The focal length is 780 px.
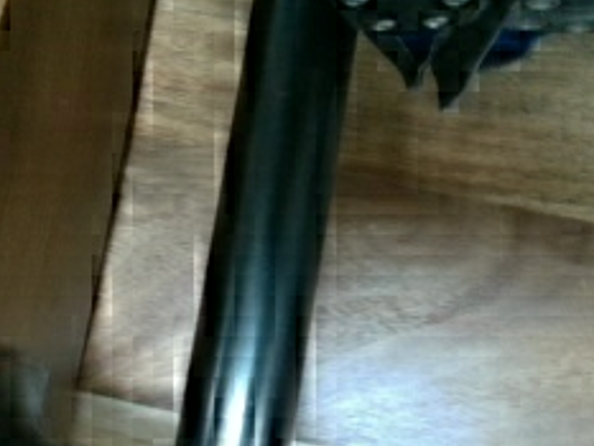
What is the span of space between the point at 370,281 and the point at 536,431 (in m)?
0.056

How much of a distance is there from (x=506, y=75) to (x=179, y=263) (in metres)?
0.103

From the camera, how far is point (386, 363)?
0.207 metres

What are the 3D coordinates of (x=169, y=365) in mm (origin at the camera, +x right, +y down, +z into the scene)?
(-34, 38, 208)

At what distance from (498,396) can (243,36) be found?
119 millimetres

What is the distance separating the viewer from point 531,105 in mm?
215

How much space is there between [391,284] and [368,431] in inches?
1.53

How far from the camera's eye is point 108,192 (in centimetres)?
21.0

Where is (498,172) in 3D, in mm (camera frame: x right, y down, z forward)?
(54, -14, 213)

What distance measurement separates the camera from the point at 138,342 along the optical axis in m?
0.210

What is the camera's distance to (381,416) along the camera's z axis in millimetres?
205

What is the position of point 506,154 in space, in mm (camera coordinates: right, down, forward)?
(56, -19, 214)

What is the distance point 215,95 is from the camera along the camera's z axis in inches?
8.60

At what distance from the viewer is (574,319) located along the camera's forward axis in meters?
0.206

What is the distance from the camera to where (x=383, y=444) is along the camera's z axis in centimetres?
20.4

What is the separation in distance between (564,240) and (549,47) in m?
0.053

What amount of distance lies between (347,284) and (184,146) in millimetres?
59

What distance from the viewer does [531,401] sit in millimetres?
204
